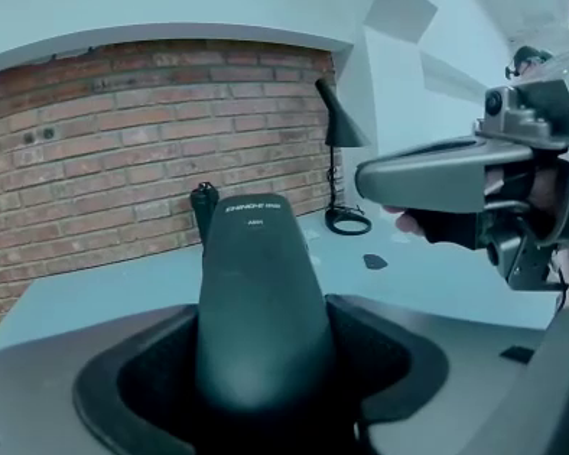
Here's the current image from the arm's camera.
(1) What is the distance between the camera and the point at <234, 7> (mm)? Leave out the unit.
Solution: 411
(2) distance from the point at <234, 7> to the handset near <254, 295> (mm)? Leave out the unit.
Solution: 718
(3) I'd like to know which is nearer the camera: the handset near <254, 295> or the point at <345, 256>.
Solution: handset near <254, 295>
